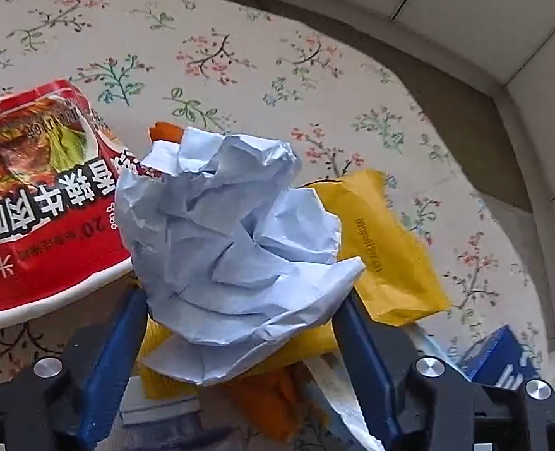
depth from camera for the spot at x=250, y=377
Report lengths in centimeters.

15.2

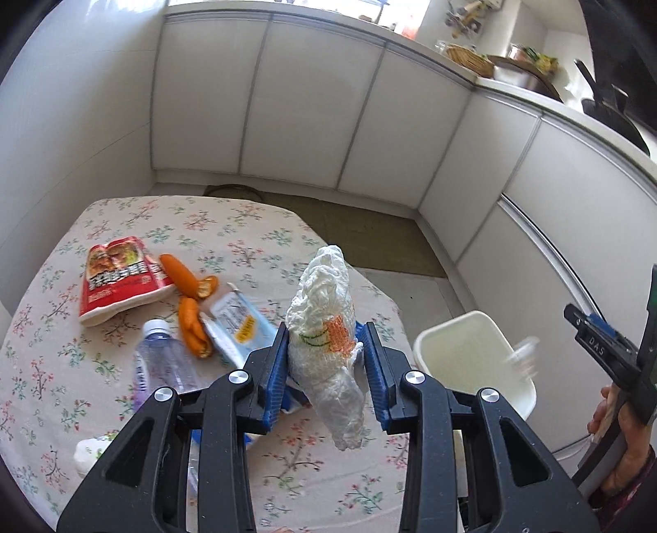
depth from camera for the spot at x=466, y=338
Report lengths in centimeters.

43.0

